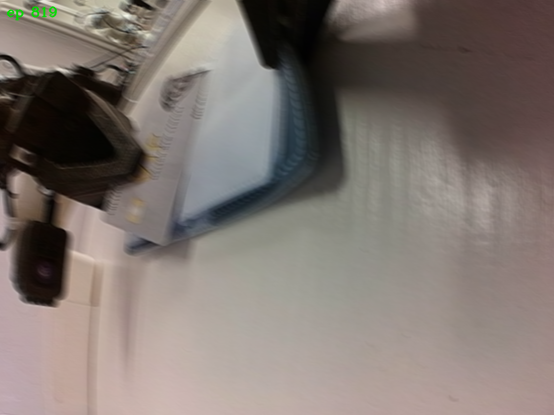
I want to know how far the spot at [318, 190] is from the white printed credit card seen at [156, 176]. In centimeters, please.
About 9.4 centimetres apart.

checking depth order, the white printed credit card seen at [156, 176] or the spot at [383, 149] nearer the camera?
The spot at [383, 149], by the look of it.

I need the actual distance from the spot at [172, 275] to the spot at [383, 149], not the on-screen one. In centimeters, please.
Around 11.1 centimetres.

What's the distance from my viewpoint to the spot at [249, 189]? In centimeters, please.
Roughly 8.7 centimetres.

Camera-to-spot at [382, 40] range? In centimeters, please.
Maybe 6.8 centimetres.

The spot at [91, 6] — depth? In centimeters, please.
Its depth is about 280.4 centimetres.

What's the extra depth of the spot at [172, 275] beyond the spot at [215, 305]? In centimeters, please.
By about 3.6 centimetres.

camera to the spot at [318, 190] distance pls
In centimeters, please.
The depth is 7.4 centimetres.

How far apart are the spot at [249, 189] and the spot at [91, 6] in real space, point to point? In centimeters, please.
Straight line: 438.4 centimetres.

